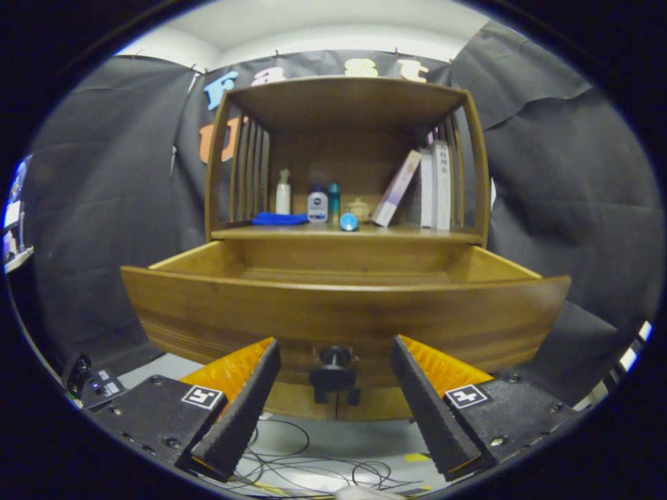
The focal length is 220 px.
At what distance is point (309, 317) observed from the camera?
0.144 metres

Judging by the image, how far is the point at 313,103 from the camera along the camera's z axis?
443mm

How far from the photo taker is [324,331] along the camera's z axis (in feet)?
0.479

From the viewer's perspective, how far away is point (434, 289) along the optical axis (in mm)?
136

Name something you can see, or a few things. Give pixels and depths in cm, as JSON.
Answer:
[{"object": "countertop", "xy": [346, 234], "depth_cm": 37.5}, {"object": "small pot", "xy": [359, 209], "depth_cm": 61.4}, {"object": "small white bottle", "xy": [317, 205], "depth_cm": 65.4}, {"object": "top board", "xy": [346, 94], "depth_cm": 39.2}, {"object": "white spray bottle", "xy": [282, 193], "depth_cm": 67.2}]

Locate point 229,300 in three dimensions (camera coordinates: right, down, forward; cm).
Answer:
(-7.5, 4.1, 14.5)

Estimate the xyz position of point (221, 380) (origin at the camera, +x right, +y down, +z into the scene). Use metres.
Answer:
(-0.055, 0.072, 0.079)

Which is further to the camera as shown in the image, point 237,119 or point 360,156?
point 237,119

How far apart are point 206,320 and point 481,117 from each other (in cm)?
131.0

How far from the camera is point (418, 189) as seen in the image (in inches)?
21.27

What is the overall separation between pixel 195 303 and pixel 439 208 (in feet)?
1.724

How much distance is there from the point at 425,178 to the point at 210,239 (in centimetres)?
52.0

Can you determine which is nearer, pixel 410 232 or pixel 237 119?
pixel 410 232

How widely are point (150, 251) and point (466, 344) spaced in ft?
4.239

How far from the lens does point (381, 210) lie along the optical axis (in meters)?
0.528

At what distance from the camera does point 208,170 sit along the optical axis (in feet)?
1.173

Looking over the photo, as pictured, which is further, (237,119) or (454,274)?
(237,119)

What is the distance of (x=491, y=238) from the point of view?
0.856 metres
